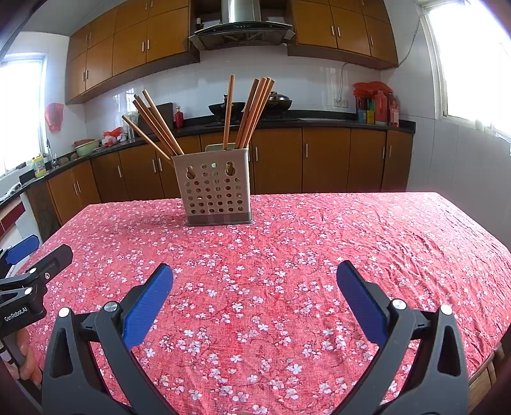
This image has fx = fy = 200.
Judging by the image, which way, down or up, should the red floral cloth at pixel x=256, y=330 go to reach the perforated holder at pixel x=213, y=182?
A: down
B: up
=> B
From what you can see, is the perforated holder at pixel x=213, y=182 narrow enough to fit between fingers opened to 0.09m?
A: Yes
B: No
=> B
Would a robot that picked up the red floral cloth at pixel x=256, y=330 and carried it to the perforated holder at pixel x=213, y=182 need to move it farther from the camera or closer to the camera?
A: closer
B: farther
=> B
